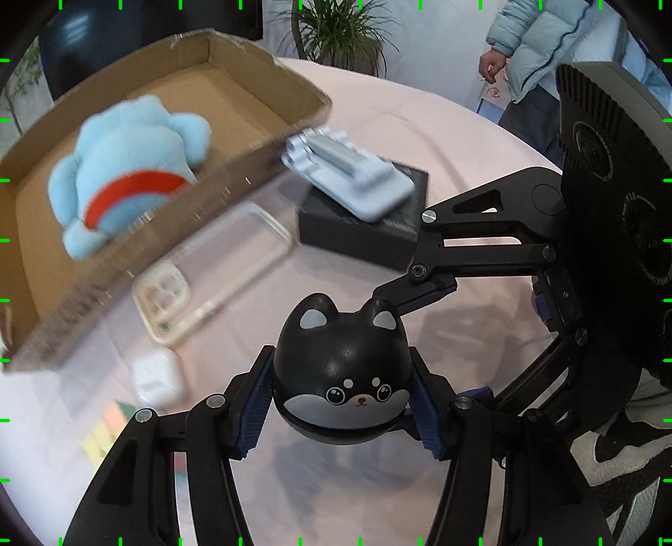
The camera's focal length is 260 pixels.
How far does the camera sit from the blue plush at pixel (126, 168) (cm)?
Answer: 13.6 centimeters
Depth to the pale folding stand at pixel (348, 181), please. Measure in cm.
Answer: 18.3 centimeters
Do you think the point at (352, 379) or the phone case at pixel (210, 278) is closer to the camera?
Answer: The point at (352, 379)
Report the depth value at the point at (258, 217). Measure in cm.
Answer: 23.2 centimeters
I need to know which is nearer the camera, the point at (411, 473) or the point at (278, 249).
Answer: The point at (411, 473)
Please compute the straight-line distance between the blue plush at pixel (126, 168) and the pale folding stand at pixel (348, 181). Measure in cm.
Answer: 17.8 centimeters
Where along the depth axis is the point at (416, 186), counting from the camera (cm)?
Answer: 20.2 centimeters
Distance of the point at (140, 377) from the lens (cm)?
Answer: 14.9 centimeters
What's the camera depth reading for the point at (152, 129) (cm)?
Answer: 15.9 centimeters
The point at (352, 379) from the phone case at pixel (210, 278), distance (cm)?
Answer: 16.4 centimeters
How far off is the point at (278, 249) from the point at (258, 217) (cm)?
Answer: 4.4 centimeters
